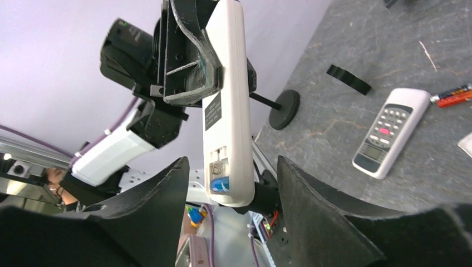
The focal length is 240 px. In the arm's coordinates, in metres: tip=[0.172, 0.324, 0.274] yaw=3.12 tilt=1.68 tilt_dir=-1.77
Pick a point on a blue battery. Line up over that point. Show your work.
Blue battery: at (220, 183)
Where the gripper would land: (232, 161)
Gap right in the image ≈ -0.013 m
Gap up in the image ≈ -0.009 m
Image right, in the arm's axes = (cos(yaw), sin(yaw)) = (cos(3.12), sin(3.12)) = (-1.000, 0.022)
Image up, in the arm's axes = (-sin(yaw), cos(yaw)) = (-0.022, -1.000)
Move = gap right × image right + gap up × image up = -0.013 × (-1.000, 0.022) + (-0.009) × (-0.022, -1.000) = (0.013, 0.009) m
Goal = tip + move = (0.172, 0.324) + (0.013, 0.009) = (0.185, 0.333) m
Length of the move = √(0.013² + 0.009²) = 0.016 m
Lined up to begin with (within 0.02 m)? 0.016 < 0.02, so yes
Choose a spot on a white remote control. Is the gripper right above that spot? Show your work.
White remote control: at (405, 105)
Where the gripper would land: (232, 161)
Gap right in the image ≈ 0.061 m
Gap up in the image ≈ 0.173 m
Image right, in the arm's axes = (cos(yaw), sin(yaw)) = (cos(3.12), sin(3.12)) = (-1.000, 0.022)
Image up, in the arm's axes = (-sin(yaw), cos(yaw)) = (-0.022, -1.000)
Move = gap right × image right + gap up × image up = 0.061 × (-1.000, 0.022) + 0.173 × (-0.022, -1.000) = (-0.065, -0.172) m
Goal = tip + move = (0.172, 0.324) + (-0.065, -0.172) = (0.107, 0.152) m
Length of the move = √((-0.065)² + (-0.172)²) = 0.184 m
Lined up (within 0.02 m)? 0.184 ≥ 0.02, so no
